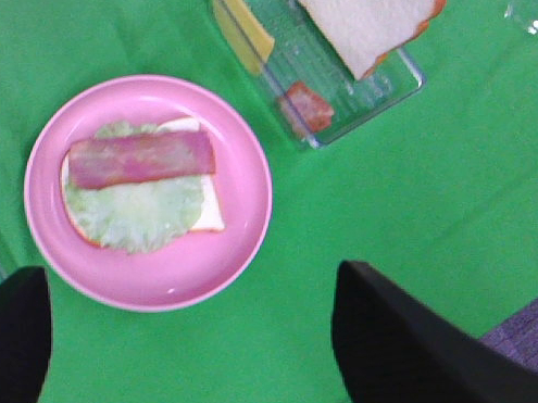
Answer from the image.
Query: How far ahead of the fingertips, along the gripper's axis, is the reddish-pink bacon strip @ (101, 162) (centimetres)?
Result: Around 32.0 centimetres to go.
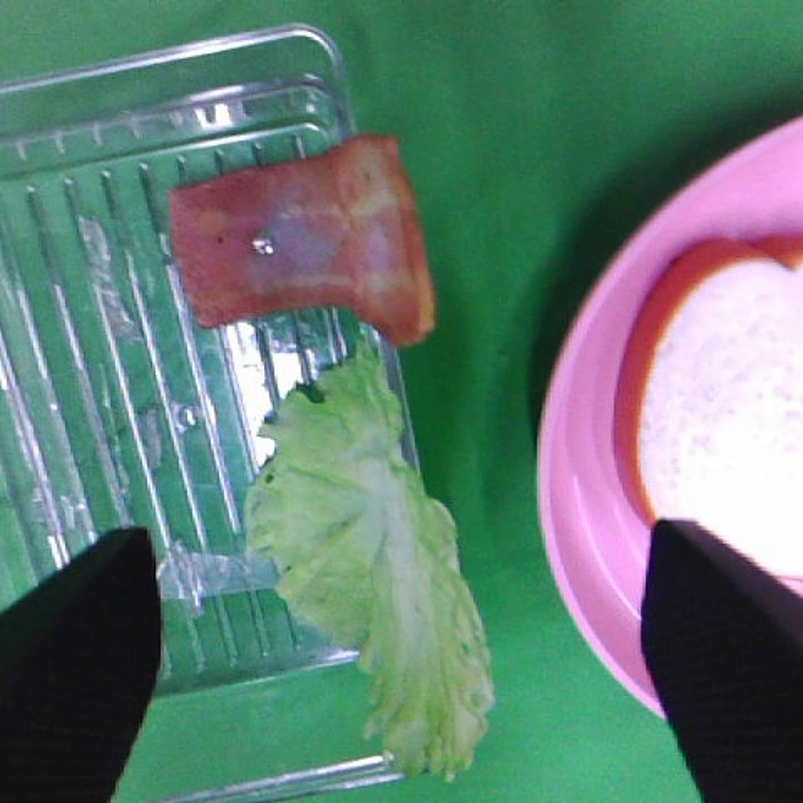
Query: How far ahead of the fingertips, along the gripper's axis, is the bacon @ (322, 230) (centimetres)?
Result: Around 13.2 centimetres to go.
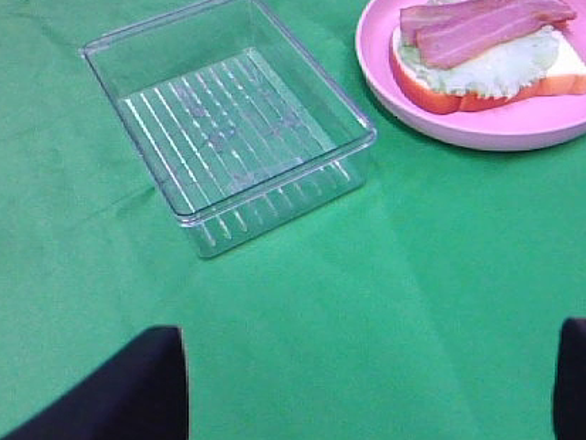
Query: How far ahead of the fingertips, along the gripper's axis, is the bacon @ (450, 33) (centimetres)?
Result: Around 42.5 centimetres to go.
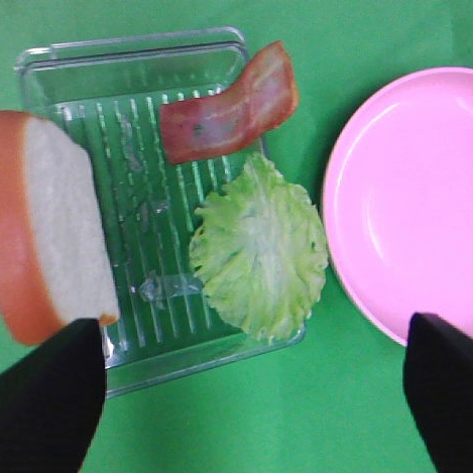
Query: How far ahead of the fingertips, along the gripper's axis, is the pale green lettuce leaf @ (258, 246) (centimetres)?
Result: Around 19.5 centimetres to go.
